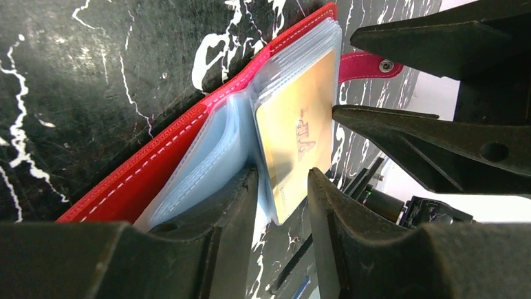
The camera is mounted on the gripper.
Question: What's the approach-axis offset to the gold card from the fingertips?
Answer: 12 mm.

Question: Looking at the image, how far left or right of the fingertips is the gold card?
Answer: Right 6 mm.

Question: The red card holder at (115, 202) sits on which side of the fingers, left or right?
A) left
B) right
Answer: A)

